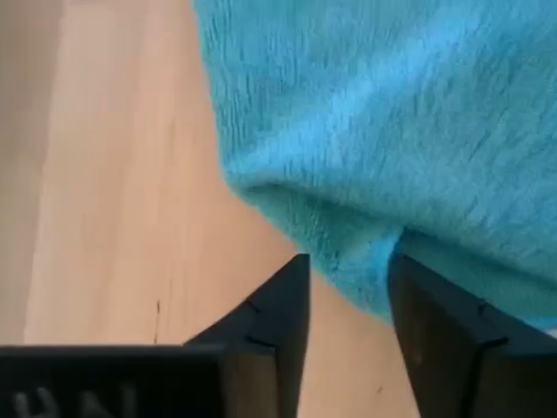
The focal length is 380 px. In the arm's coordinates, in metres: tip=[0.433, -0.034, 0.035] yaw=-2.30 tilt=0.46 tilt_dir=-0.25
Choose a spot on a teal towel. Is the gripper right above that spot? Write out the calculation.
Teal towel: pixel (446, 132)
Spot straight below the gripper: (360, 268)
Gap right in the image ≈ 0.030 m
Gap up in the image ≈ 0.047 m
Image right, in the arm's axes = (cos(yaw), sin(yaw)) = (cos(-2.30), sin(-2.30)) = (-0.666, -0.746)
Image up, in the arm's axes = (-sin(yaw), cos(yaw)) = (0.746, -0.666)
Move = gap right · image right + gap up · image up = 0.030 · (-0.666, -0.746) + 0.047 · (0.746, -0.666) = (0.015, -0.054) m
Goal = tip + move = (0.433, -0.034) + (0.015, -0.054) = (0.448, -0.088) m
Distance to move = √(0.015² + (-0.054)²) = 0.056 m
Lined up (within 0.02 m)? 0.056 ≥ 0.02, so no
